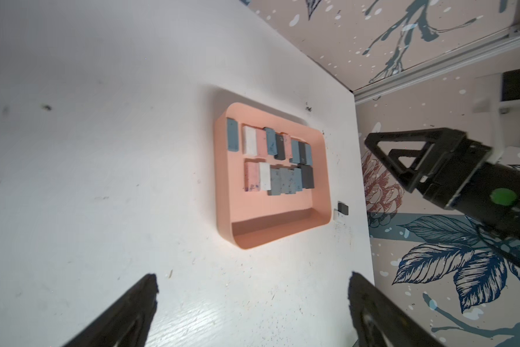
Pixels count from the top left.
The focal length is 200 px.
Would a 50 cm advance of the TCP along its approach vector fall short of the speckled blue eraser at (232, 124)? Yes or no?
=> No.
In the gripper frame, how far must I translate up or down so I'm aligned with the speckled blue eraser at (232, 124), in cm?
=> I'd say 1.1 cm up.
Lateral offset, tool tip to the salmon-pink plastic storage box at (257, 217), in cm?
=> Maybe 1.0 cm to the right.
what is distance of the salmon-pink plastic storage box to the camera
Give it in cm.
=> I'd estimate 32.7 cm.
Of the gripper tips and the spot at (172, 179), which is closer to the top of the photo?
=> The spot at (172, 179) is nearer the top of the photo than the gripper tips.
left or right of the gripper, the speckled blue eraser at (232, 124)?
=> Left for the speckled blue eraser at (232, 124).
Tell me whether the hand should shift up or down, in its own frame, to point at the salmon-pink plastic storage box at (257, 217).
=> Move the gripper down.
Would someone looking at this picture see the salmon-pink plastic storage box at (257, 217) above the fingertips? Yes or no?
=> Yes.
